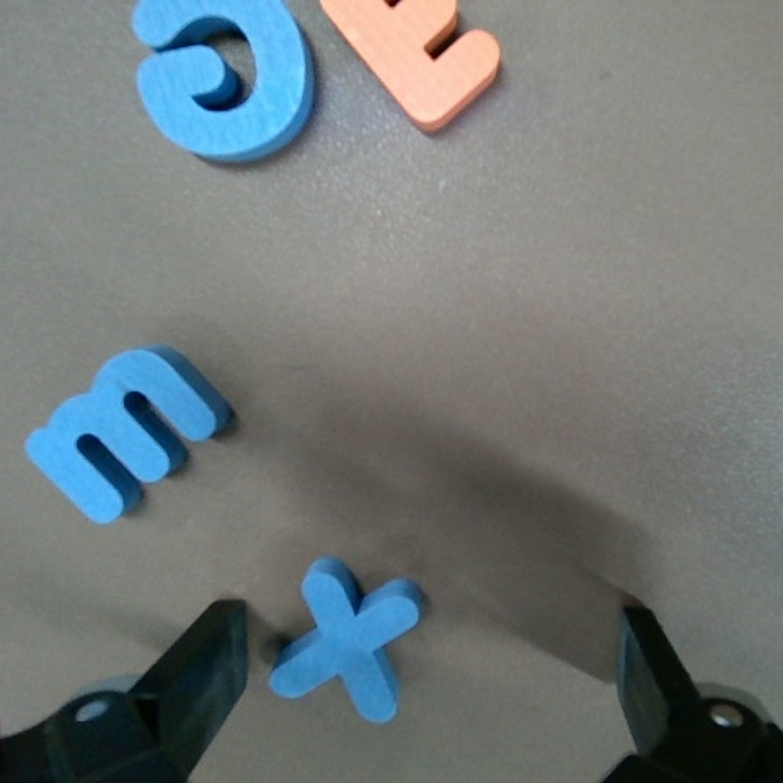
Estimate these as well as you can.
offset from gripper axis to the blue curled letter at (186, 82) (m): 0.04 to the left, 0.12 up
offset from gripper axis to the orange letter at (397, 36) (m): 0.00 to the left, 0.13 up
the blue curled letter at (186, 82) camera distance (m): 0.12
